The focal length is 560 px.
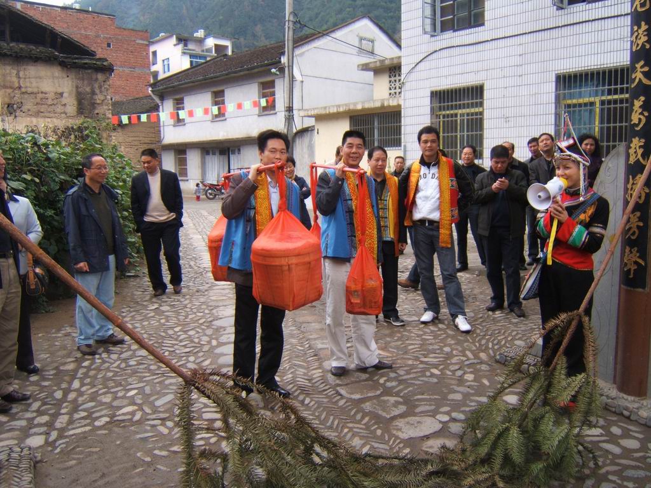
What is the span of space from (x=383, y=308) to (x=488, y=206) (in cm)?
164

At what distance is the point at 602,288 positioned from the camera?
14.0 feet

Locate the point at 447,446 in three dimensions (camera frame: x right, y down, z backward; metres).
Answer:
(0.72, 1.20, -3.34)

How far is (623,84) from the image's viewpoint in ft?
31.1

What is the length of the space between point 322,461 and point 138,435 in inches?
58.1

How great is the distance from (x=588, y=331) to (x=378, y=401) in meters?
1.54

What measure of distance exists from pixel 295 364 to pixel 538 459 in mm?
2339

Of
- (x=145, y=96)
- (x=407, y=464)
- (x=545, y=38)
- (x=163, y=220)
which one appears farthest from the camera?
(x=145, y=96)

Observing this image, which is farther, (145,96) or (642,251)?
(145,96)

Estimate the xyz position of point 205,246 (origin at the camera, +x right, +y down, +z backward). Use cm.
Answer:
(-254, 5, -1193)

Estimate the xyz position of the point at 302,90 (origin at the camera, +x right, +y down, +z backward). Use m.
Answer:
(-0.95, -6.27, -22.98)

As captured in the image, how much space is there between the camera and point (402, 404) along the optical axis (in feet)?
13.2

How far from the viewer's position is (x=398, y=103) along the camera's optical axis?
1556cm

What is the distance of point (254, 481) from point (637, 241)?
2.94 m

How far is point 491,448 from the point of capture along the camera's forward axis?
2.99m

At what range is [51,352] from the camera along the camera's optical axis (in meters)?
5.29

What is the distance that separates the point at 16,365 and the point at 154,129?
28.0 meters

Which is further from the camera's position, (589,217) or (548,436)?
(589,217)

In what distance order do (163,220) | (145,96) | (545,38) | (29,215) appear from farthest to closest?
(145,96), (545,38), (163,220), (29,215)

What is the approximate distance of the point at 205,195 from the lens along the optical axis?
1120 inches

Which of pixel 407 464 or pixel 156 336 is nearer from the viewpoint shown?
pixel 407 464

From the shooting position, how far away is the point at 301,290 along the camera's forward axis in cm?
348

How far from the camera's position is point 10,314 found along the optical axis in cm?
417
